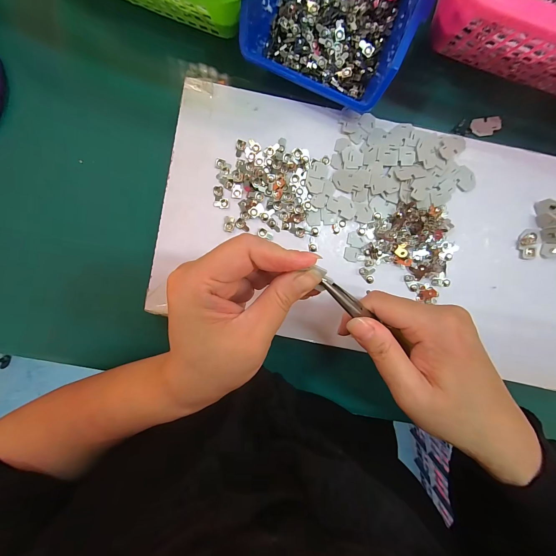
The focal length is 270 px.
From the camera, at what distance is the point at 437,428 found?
0.162 m

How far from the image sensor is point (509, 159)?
24.4cm

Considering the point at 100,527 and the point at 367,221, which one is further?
the point at 367,221

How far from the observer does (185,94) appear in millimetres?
234

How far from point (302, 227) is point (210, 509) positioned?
208 millimetres

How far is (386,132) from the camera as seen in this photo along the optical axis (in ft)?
0.778

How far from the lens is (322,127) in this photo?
238mm

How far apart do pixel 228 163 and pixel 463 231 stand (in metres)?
0.218

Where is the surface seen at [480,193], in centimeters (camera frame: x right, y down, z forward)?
(18.0, -7.5, 24.3)

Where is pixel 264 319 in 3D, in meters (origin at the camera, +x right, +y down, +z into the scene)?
(-0.008, 0.024, 0.155)

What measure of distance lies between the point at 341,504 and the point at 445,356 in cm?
10.3

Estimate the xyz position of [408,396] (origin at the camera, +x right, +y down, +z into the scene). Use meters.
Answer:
(0.078, 0.070, 0.162)

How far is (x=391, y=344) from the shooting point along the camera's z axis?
0.169 meters

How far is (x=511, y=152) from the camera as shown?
24.5 centimetres

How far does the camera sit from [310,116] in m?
0.236

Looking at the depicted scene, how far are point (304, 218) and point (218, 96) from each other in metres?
0.128

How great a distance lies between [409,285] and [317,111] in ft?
0.569

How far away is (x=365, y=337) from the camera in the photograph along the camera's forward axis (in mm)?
172

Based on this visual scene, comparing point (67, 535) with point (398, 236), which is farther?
point (398, 236)

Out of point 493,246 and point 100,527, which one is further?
point 493,246

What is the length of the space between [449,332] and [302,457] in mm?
118
